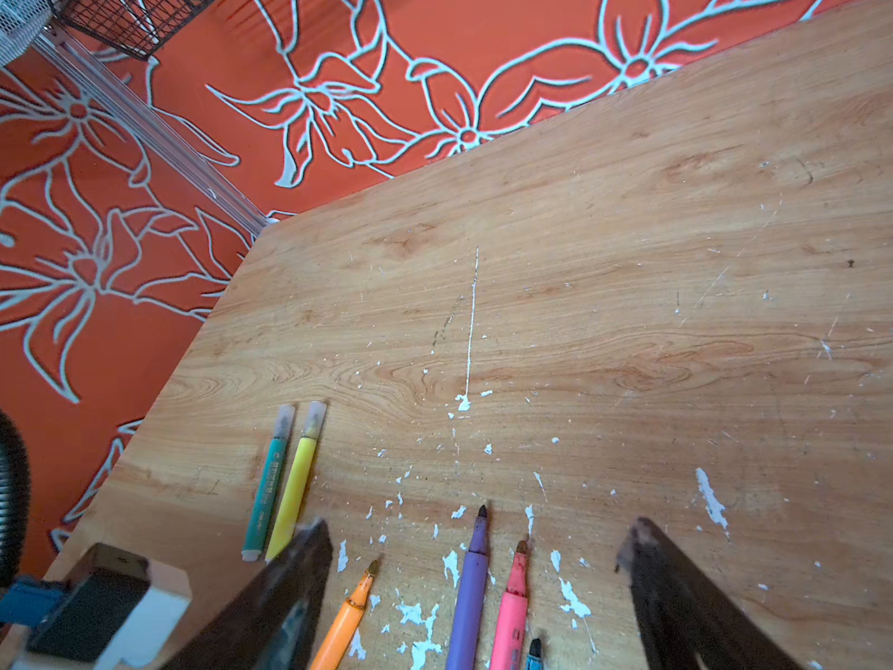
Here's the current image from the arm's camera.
### By the rule that equal-sized things look smaller with distance, which of two equal-sized objects at these positions would seem largest, the yellow pen at (307, 445) or the orange pen at (340, 633)?
the orange pen

### Tapping the yellow pen at (307, 445) on its left side as the camera sees it: will that move the yellow pen at (307, 445) away from the purple pen at (474, 573)?
no

### To push the yellow pen at (307, 445) out of the shot without it ever being centred, should the camera turn right or left?
right

### Measuring in pixels up from the bottom edge of the photo, is the orange pen at (340, 633) at a greater height than the yellow pen at (307, 445)?
no

### If someone said the pink pen at (508, 647) is to the right of the orange pen at (340, 633) in this photo, would they be wrong?
no

